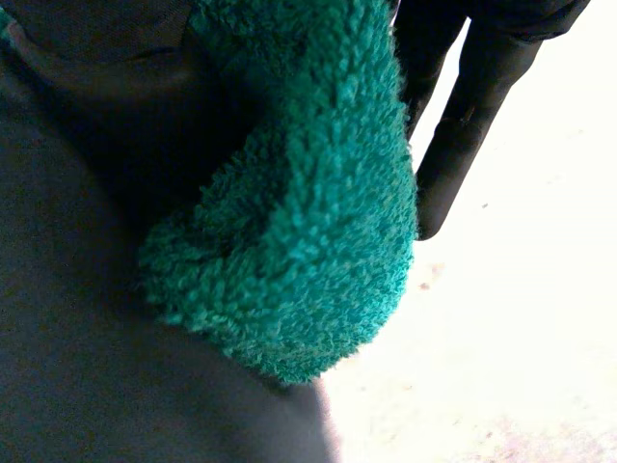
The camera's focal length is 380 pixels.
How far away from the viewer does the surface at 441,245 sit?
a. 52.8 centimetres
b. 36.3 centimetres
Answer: a
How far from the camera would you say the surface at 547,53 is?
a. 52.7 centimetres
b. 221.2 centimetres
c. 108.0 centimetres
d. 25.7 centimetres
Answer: a
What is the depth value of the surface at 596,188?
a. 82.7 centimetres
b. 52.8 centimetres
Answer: b
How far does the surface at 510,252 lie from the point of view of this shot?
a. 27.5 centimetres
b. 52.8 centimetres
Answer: b
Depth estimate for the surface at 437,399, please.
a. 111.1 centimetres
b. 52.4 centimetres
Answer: b
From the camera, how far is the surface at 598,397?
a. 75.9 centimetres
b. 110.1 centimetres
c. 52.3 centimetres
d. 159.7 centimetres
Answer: c
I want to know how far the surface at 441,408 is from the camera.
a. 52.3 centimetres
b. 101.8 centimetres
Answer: a
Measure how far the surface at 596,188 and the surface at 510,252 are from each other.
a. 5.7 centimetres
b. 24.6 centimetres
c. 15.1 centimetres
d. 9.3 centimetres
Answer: c
